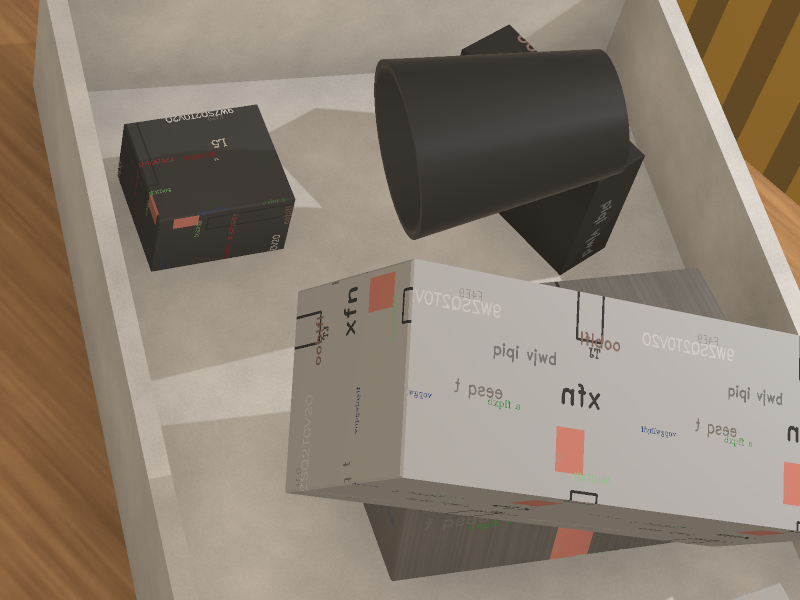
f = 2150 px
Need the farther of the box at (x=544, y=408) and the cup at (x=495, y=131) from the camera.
the cup
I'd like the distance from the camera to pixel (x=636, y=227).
1.044 m
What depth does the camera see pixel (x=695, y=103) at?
1.006 m
